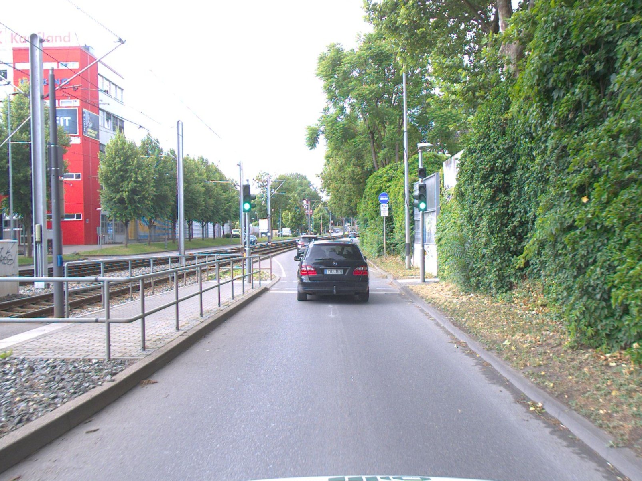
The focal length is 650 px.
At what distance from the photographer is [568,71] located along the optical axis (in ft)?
23.4

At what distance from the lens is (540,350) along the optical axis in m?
7.90

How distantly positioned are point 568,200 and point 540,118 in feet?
4.45

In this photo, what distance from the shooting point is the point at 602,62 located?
684cm

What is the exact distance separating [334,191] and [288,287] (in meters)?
36.3

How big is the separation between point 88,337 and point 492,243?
797 cm

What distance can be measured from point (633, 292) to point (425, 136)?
45960mm

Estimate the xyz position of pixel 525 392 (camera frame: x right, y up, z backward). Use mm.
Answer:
(2074, -1470, -6501)

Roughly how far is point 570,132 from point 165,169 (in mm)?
75205

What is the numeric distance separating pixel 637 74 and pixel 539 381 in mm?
3076

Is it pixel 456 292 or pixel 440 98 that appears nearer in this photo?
pixel 456 292

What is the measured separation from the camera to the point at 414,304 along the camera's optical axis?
15860mm

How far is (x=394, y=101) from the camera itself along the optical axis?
46.3m

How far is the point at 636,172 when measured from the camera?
577 cm

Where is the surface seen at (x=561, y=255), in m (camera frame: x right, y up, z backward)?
(2.98, -0.18, -7.90)

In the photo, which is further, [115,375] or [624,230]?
[115,375]

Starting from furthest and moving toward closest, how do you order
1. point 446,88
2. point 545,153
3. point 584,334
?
point 446,88 → point 545,153 → point 584,334

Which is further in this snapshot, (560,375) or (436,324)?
(436,324)

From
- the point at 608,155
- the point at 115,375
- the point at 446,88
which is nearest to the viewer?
the point at 608,155

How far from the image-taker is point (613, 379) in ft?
20.2

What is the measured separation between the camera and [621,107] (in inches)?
259

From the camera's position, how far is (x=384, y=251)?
126ft

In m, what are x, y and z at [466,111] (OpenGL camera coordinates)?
(4.06, 3.46, -18.01)
